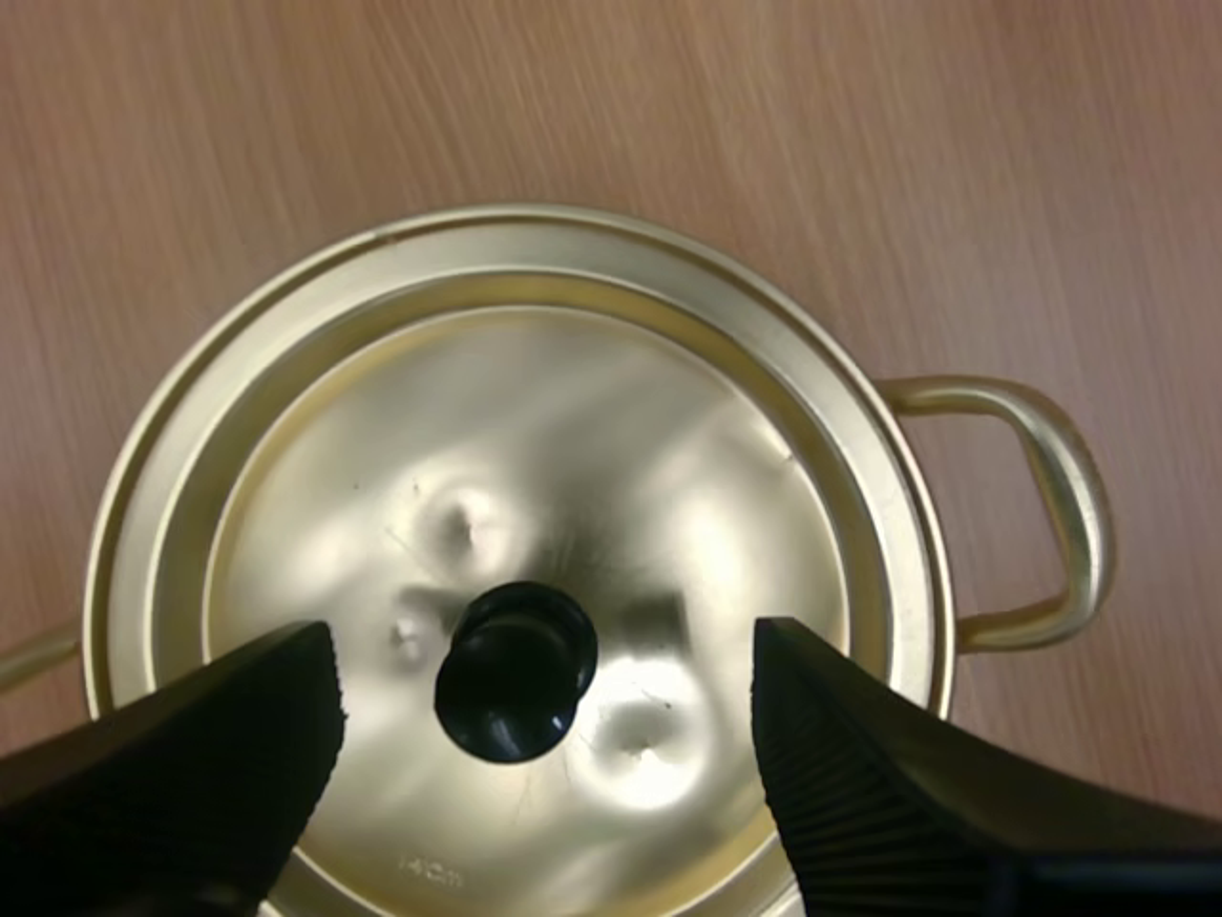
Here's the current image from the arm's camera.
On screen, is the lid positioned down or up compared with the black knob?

Up

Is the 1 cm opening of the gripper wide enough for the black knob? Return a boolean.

False

